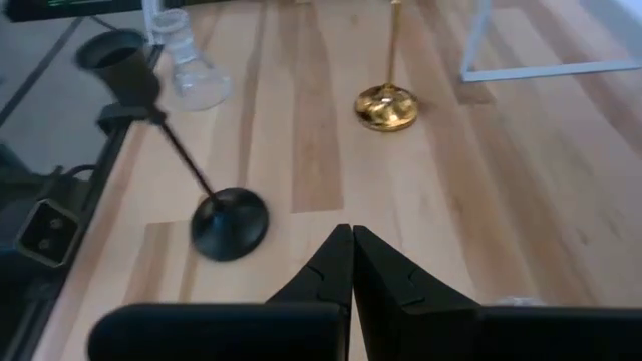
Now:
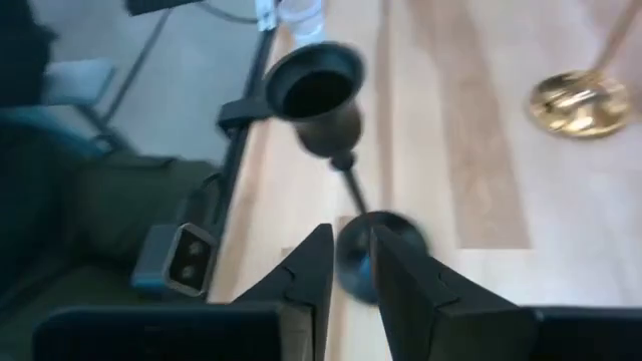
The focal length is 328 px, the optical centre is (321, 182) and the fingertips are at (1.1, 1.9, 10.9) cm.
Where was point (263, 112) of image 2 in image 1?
[142, 114]
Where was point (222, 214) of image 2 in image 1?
[93, 199]
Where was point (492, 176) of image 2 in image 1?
[323, 159]
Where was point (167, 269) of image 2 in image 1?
[20, 236]
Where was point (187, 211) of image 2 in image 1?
[50, 190]
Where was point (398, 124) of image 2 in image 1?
[258, 124]
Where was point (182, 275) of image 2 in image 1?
[39, 246]
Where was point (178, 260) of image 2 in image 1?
[33, 230]
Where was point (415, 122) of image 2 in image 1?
[272, 122]
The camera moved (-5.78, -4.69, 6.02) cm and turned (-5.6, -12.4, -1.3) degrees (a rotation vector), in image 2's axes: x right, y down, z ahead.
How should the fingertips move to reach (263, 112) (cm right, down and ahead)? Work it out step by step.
Same point in image 1: (142, 114)
Lens distortion: small
With the camera's turn undone = (142, 114) rotated by (5.6, 12.4, 1.3) degrees = (224, 84)
Parallax in x = 224 - 263 = -39 px
Pixels from centre = 224 - 321 = -97 px
Depth = (focal length · move right - pixels from centre · move ahead) / parallax = (328 · (-5.78) - (-97) · 6.02) / (-39) = (-1895.84 - (-583.94)) / (-39) = -1311.9 / (-39) = 33.6 cm
Right of the camera = (x - centre x) · depth / focal length = (263 - 321) · 33.6 / 328 = -5.9 cm
Down from the camera = (y - centre y) · depth / focal length = (112 - 182) · 33.6 / 328 = -7.2 cm
From the fingertips = (right, down, depth) - fingertips = (-5.9, -7.2, 33.6) - (1.1, 1.9, 10.9) = (-7.0, -9.1, 22.7) cm
Between the fingers? no
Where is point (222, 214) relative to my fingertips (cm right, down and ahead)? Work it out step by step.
Same point in image 1: (93, 199)
Lens distortion: small
With the camera's turn undone = (93, 199) rotated by (5.6, 12.4, 1.3) degrees = (186, 163)
Parallax in y = 163 - 214 = -51 px
Pixels from centre = 163 - 182 = -19 px
Depth = (focal length · move down - pixels from centre · move ahead) / parallax = (328 · (-4.69) - (-19) · 6.02) / (-51) = (-1538.32 - (-114.38)) / (-51) = -1423.94 / (-51) = 27.9 cm
Right of the camera = (x - centre x) · depth / focal length = (222 - 321) · 27.9 / 328 = -8.4 cm
Down from the camera = (y - centre y) · depth / focal length = (214 - 182) · 27.9 / 328 = 2.7 cm
From the fingertips = (right, down, depth) - fingertips = (-8.4, 2.7, 27.9) - (1.1, 1.9, 10.9) = (-9.5, 0.8, 17.0) cm
Between the fingers? no
